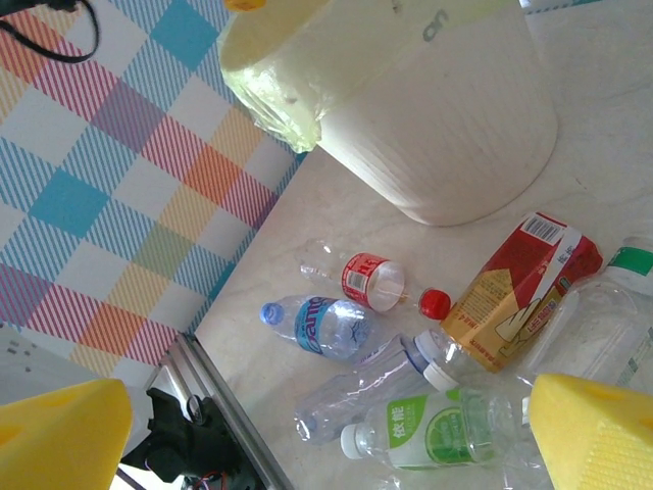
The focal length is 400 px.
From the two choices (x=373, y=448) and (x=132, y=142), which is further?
(x=132, y=142)

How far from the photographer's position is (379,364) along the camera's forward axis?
40.7cm

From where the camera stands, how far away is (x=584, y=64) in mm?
467

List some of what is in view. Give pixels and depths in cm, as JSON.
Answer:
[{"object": "blue-labelled bottle", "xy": [324, 326], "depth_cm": 45.7}, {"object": "red-labelled bottle", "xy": [366, 281], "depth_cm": 45.5}]

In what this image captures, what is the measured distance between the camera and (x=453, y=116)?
348 mm

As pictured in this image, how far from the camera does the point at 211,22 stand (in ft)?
2.307

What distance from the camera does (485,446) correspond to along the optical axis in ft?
1.017

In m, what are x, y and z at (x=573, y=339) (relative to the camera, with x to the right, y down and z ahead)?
(0.187, 0.069, 0.295)

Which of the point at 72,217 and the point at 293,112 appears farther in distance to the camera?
the point at 72,217

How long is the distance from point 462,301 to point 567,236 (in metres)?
0.101

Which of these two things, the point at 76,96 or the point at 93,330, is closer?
the point at 76,96

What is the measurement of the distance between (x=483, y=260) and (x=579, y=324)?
146 millimetres

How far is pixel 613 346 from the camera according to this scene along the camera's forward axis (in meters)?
0.278

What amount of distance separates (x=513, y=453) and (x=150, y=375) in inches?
27.96

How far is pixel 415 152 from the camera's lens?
1.240ft

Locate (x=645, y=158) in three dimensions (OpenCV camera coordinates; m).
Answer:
(0.305, -0.083, 0.374)

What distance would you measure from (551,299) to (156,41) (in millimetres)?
690

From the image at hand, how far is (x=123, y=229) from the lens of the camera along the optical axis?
2.340 feet
